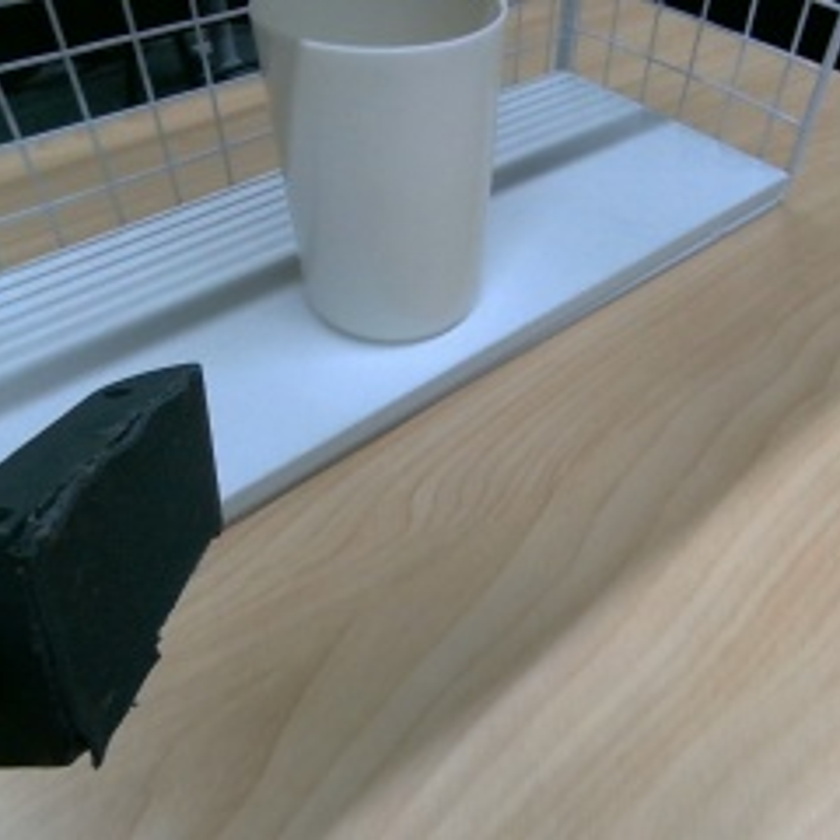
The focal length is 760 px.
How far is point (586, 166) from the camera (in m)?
0.364
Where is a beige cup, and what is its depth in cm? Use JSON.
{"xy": [386, 159], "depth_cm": 21.1}
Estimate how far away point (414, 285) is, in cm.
24.7
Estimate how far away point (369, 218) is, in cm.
22.6
